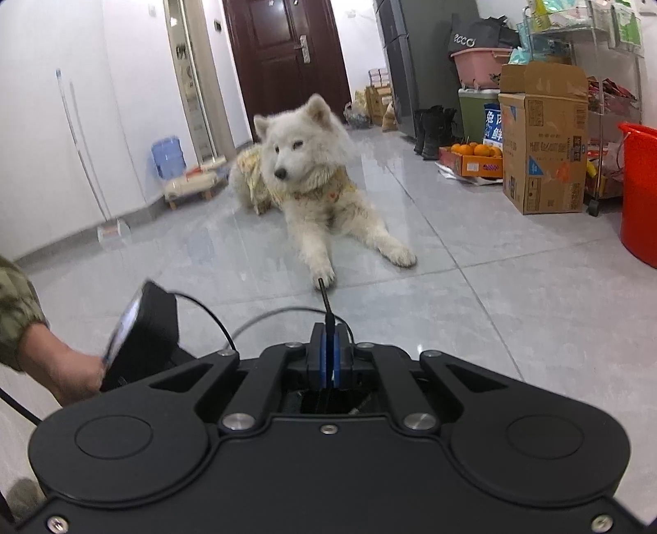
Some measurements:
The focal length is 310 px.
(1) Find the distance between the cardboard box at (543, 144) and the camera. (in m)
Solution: 0.61
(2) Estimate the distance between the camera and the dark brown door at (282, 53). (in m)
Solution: 2.79
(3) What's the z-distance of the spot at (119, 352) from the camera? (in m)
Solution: 0.19
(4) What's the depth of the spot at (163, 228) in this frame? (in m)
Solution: 1.25
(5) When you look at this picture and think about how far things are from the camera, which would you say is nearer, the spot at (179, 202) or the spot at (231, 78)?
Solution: spot at (179, 202)
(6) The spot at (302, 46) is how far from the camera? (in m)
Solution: 2.75
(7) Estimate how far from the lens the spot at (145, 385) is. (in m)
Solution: 0.06
